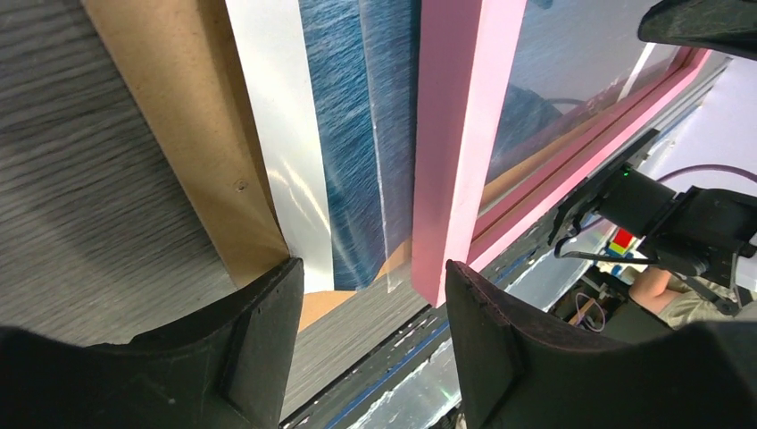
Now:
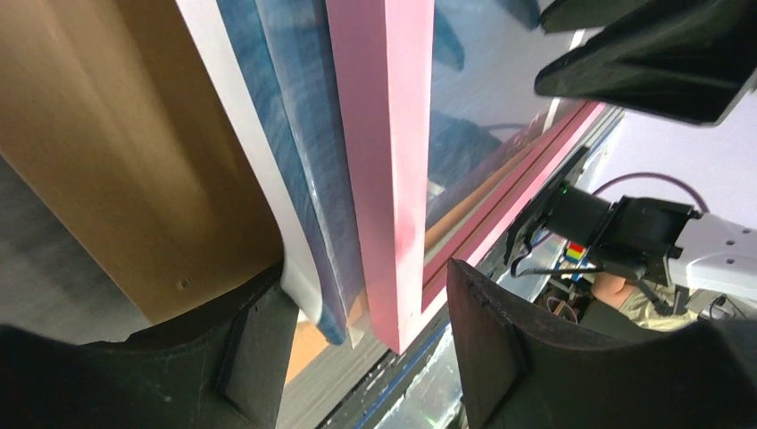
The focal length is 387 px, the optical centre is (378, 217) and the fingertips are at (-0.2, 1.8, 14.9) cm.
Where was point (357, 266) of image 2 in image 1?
[407, 211]
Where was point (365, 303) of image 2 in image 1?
[409, 250]
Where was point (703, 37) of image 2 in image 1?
out of view
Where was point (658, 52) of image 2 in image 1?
out of view
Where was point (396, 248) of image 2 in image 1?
[453, 198]
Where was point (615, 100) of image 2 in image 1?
[734, 47]
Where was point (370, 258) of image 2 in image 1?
[422, 205]
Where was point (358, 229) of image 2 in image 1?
[415, 177]
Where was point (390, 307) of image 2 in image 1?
[435, 259]
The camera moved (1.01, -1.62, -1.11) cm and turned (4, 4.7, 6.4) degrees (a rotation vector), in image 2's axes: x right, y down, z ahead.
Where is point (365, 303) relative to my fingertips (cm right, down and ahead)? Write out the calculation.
In image 1: (409, 250)
Lens distortion: small
Corrected for the turn = (409, 250) rotated by (-4, -4.7, -6.4) degrees = (382, 275)
Shift in y = 275 - 303 = -28 px
Pixels from centre = 275 - 217 = 58 px
Depth = (focal length * move down - pixels from centre * move ahead) / shift = (387 * (-1.62) - 58 * (-1.11)) / (-28) = (-626.94 - (-64.38)) / (-28) = -562.56 / (-28) = 20.1 cm
Right of the camera = (x - centre x) * depth / focal length = (365 - 378) * 20.1 / 387 = -0.7 cm
Down from the camera = (y - centre y) * depth / focal length = (303 - 217) * 20.1 / 387 = 4.5 cm
From the fingertips = (right, down, depth) - fingertips = (-0.7, 4.5, 20.1) - (-0.2, 1.8, 14.9) = (-0.5, 2.7, 5.2) cm
Between the fingers? no
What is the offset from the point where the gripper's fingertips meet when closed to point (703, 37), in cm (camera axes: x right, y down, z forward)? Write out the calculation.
In image 1: out of view, so can't triangulate
Estimated depth ~ 14.9 cm
Right of the camera ~ 12.7 cm
Down from the camera ~ -7.0 cm
From the fingertips = (right, down, depth) - fingertips = (12.7, -7.0, 14.9) - (-0.2, 1.8, 14.9) = (12.9, -8.8, 0.0) cm
Between the fingers? no
